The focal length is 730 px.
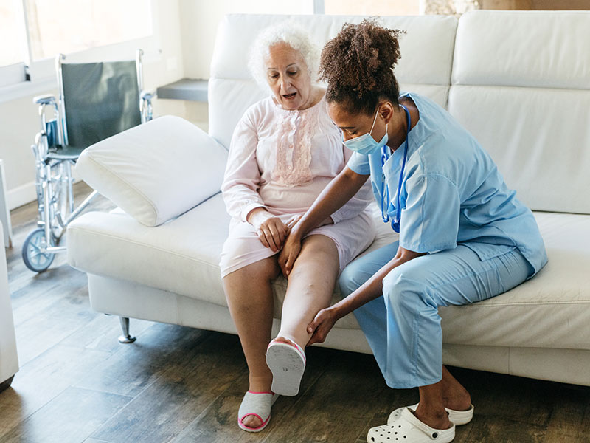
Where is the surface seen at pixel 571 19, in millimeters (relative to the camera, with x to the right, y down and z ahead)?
(876, -640, 2311)

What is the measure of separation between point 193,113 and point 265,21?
6.81ft

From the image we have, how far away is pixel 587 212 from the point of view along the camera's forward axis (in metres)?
2.30

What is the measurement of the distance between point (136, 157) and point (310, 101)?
59 centimetres

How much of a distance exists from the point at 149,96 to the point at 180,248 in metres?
1.29

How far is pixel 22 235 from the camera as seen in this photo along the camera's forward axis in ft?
11.2

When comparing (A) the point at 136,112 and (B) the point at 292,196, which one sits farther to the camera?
(A) the point at 136,112

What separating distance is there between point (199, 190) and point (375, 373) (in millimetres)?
834

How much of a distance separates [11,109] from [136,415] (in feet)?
7.37

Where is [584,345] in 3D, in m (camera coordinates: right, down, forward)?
(0.71, 0.30, 1.79)

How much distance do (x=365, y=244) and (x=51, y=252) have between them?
60.1 inches

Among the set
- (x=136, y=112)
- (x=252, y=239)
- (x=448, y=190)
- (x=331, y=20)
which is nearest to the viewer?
(x=448, y=190)

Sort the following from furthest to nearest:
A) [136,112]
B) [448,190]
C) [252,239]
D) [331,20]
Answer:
[136,112]
[331,20]
[252,239]
[448,190]

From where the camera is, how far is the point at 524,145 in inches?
91.6

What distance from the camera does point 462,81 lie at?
94.7 inches

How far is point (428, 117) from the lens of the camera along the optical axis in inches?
69.5

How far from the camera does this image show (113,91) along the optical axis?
338cm

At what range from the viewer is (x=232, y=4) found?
4422 millimetres

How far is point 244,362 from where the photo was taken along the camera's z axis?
2.28 metres

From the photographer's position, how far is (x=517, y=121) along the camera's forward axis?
2332mm

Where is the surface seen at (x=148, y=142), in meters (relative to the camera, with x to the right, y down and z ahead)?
(-0.49, -0.26, 2.42)

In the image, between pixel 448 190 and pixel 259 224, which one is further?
pixel 259 224

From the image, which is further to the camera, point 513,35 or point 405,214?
point 513,35
